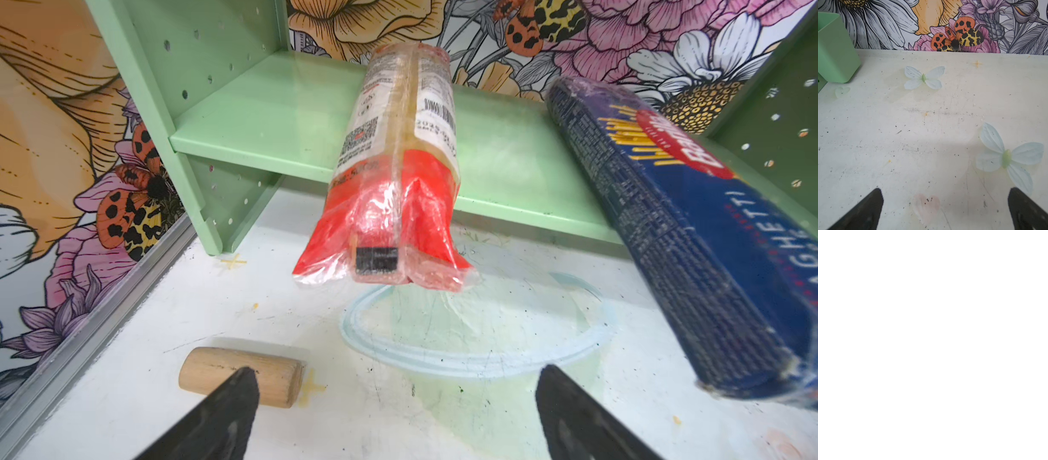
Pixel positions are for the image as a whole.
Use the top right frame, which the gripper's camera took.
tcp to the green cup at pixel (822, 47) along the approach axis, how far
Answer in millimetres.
205 mm
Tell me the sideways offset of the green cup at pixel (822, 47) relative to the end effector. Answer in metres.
left by 0.218 m
